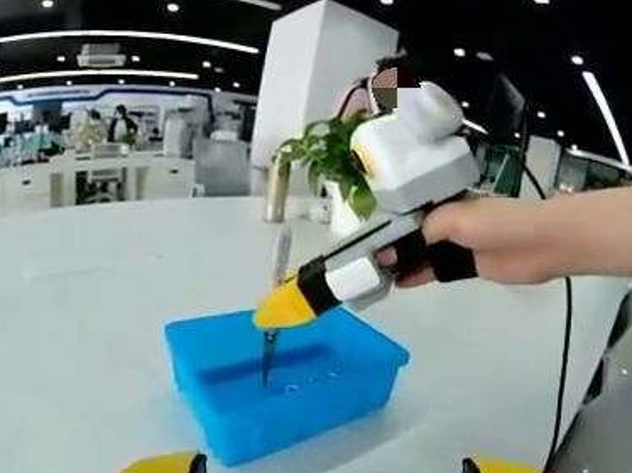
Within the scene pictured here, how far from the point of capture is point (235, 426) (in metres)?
0.184

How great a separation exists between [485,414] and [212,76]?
561.6 cm

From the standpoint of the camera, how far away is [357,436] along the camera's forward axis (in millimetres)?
238

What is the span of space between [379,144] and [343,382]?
159 millimetres

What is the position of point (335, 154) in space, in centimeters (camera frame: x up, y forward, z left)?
(17.9, 76.1, -4.0)

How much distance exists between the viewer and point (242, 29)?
378.4cm

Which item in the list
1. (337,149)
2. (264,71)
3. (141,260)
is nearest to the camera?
(141,260)

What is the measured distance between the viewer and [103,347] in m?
0.300

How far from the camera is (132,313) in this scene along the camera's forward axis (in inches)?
14.74

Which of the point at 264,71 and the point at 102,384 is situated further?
the point at 264,71

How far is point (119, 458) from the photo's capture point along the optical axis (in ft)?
0.590

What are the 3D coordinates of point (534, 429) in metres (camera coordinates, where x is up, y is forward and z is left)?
(-0.171, 0.244, -0.200)

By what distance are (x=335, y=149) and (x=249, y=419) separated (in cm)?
65.2

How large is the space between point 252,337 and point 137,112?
5.580 meters

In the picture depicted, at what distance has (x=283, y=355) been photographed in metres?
0.324

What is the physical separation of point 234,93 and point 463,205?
214.32 inches

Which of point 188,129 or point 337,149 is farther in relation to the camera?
point 188,129

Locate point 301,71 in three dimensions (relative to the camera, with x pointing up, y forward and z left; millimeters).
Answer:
(1473, 2937, 144)

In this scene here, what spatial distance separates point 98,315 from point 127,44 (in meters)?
5.346

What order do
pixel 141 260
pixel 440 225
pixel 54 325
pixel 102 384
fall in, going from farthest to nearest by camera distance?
1. pixel 141 260
2. pixel 54 325
3. pixel 102 384
4. pixel 440 225

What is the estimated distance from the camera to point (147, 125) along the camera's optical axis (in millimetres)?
4834

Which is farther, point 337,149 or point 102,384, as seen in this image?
point 337,149

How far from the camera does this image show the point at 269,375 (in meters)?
0.297
